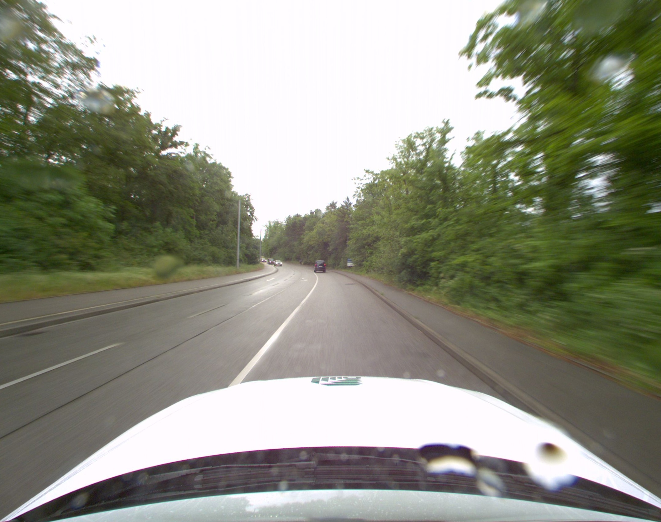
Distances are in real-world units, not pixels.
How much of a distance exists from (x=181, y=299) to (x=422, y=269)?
10829 millimetres

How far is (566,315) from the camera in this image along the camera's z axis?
568 cm

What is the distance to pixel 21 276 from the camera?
11.0m

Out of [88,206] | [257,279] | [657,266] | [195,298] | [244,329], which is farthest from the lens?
[257,279]

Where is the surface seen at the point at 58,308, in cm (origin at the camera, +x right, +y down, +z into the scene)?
(-807, 139, 910)

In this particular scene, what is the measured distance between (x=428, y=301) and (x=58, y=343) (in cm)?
980

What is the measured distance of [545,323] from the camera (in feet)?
18.1

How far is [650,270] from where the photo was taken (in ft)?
14.9

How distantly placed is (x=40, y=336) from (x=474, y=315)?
384 inches

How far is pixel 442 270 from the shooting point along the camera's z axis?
12.5 meters

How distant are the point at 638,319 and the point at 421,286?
1000cm

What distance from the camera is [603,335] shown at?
451cm

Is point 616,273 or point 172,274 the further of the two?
point 172,274

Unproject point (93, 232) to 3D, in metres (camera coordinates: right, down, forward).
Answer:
(-13.47, -1.61, 17.39)

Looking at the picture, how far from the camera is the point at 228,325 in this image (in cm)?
757

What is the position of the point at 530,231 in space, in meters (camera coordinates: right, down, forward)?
(4.29, -0.61, 6.53)

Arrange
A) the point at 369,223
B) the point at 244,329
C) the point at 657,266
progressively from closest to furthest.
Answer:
the point at 657,266, the point at 244,329, the point at 369,223

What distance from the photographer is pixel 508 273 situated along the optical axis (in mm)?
7165

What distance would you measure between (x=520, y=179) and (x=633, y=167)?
9051mm

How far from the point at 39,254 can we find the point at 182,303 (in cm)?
681

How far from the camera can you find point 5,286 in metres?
10.1

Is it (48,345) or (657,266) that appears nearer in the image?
(657,266)

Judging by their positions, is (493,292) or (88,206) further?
(88,206)
